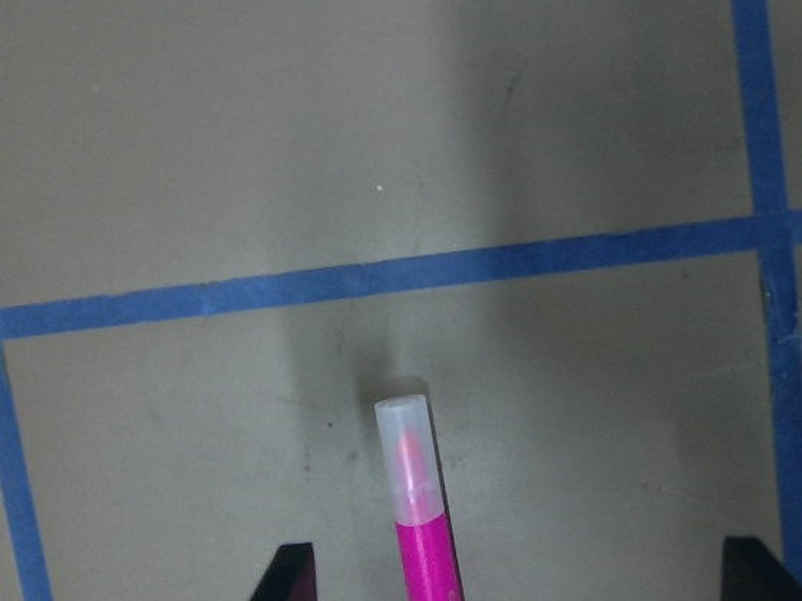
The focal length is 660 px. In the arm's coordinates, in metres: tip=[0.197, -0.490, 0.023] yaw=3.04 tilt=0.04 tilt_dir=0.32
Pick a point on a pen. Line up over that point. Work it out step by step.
Pen: at (426, 542)
Spot straight below the gripper: (510, 500)
Gap right in the picture ~ -0.024 m
Gap up in the picture ~ -0.011 m
Picture right, in the arm's axes = (cos(yaw), sin(yaw)) = (cos(3.04), sin(3.04)) = (-0.995, 0.101)
Picture up, in the arm's axes = (-sin(yaw), cos(yaw)) = (-0.101, -0.995)
Move = gap right * picture right + gap up * picture up = -0.024 * (-0.995, 0.101) + (-0.011) * (-0.101, -0.995) = (0.025, 0.009) m
Goal = tip + move = (0.197, -0.490) + (0.025, 0.009) = (0.222, -0.481) m
Distance to move = sqrt(0.025**2 + 0.009**2) = 0.027 m
Lined up before moving (within 0.02 m)? 0.027 >= 0.02, so no
